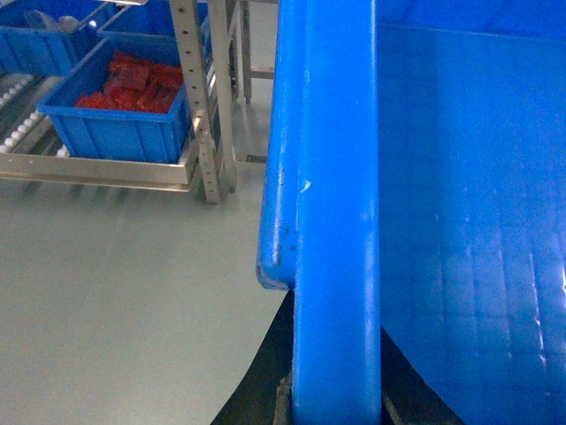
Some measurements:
Between point (125, 34) and point (309, 251), which is nearer the lens?
point (309, 251)

Could you estimate how far the pale metal roller shelf at (98, 169) is from the camera in centimetres?
about 106.8 cm

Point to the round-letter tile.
No round-letter tile in view, so I can't say.

